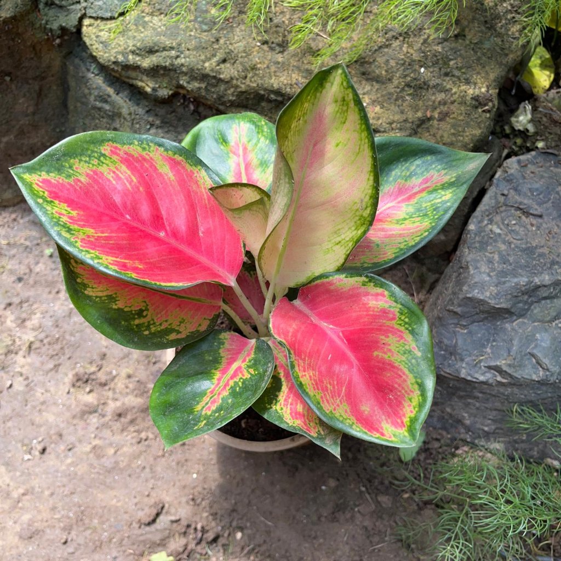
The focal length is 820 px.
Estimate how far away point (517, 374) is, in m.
0.842
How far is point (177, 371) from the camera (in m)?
0.726
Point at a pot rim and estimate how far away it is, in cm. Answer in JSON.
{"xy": [259, 445], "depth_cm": 81.3}
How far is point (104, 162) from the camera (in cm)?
67.5
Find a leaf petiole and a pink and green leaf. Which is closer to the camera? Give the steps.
Leaf petiole: at (251, 310), depth ≈ 77.0 cm
Pink and green leaf: at (133, 209), depth ≈ 67.6 cm
Comparison: 67.6 < 77.0
Answer: pink and green leaf
